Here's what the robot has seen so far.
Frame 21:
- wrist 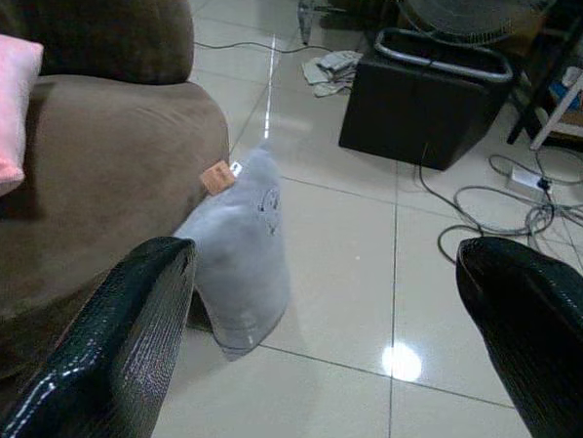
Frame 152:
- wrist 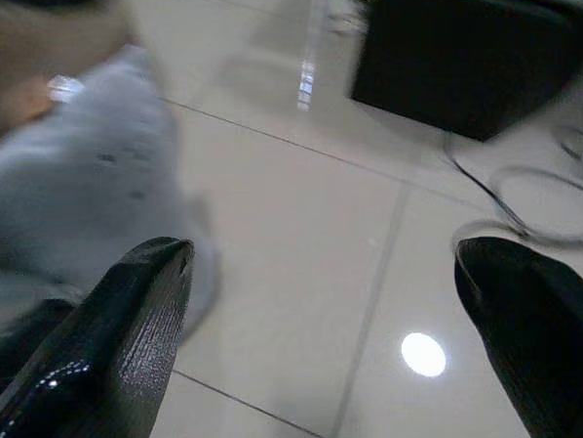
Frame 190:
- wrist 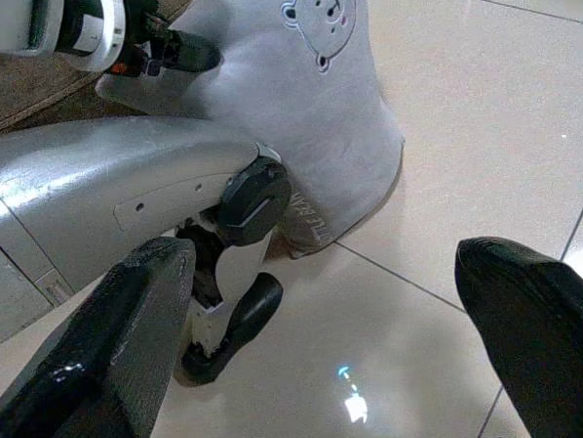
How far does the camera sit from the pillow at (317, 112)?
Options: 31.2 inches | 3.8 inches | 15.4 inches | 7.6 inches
15.4 inches
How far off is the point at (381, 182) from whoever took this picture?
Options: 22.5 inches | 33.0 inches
22.5 inches
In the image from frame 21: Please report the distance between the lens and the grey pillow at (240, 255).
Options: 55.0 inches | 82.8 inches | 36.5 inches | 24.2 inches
24.2 inches
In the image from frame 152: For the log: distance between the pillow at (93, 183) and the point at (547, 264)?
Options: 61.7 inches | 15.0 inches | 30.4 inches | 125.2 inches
15.0 inches
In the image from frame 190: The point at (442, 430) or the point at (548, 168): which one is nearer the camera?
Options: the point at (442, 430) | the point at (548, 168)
the point at (442, 430)
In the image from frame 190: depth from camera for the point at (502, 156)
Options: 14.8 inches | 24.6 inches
24.6 inches
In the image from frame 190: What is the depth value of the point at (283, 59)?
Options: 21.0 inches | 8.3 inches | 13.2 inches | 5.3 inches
13.2 inches
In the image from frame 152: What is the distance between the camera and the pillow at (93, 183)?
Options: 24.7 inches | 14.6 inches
14.6 inches
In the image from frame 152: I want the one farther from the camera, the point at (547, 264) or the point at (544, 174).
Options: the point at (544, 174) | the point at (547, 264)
the point at (544, 174)
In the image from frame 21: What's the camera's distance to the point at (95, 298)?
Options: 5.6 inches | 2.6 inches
2.6 inches
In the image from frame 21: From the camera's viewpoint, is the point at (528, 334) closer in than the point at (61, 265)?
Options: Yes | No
Yes
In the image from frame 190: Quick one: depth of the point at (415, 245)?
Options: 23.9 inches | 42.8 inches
23.9 inches
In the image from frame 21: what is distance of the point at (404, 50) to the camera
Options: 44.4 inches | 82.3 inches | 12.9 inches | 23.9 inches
44.4 inches
